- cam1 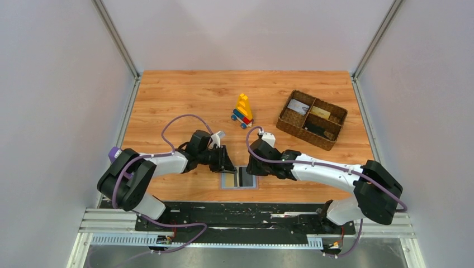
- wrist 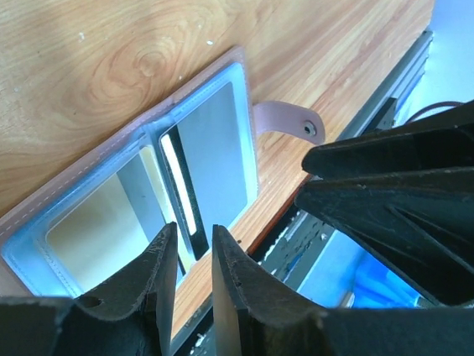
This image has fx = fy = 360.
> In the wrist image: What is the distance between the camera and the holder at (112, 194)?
13.7 cm
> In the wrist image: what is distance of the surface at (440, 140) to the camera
16.0 cm
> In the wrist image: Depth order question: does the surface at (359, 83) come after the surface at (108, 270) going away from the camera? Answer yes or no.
Yes
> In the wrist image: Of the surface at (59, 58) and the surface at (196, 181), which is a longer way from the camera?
The surface at (196, 181)
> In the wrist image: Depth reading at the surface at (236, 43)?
19.0 cm
